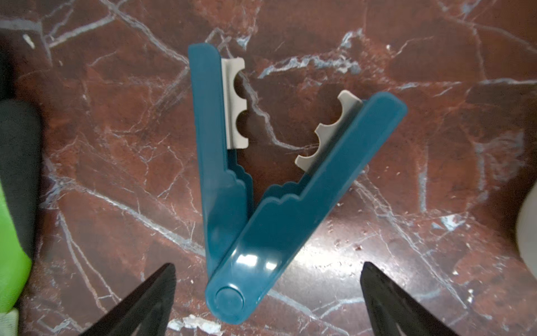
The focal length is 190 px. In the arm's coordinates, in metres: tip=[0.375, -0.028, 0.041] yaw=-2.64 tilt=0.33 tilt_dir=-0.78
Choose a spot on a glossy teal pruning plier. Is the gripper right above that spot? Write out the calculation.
Glossy teal pruning plier: pixel (261, 221)
Where the gripper would land: (268, 268)
Error right in the image ≈ -0.004 m
Error up in the image ≈ 0.025 m
Image right, in the arm's axes = (cos(yaw), sin(yaw)) = (cos(-2.64), sin(-2.64)) = (-0.877, -0.481)
Image up, in the arm's axes = (-sin(yaw), cos(yaw)) = (0.481, -0.877)
Move = error right * image right + error up * image up = -0.004 * (-0.877, -0.481) + 0.025 * (0.481, -0.877) = (0.016, -0.020) m
Target = tip + move = (0.375, -0.028) + (0.016, -0.020) = (0.391, -0.048) m
Distance to move = sqrt(0.016^2 + (-0.020)^2) = 0.026 m
Lined up (within 0.02 m)? 0.026 >= 0.02, so no
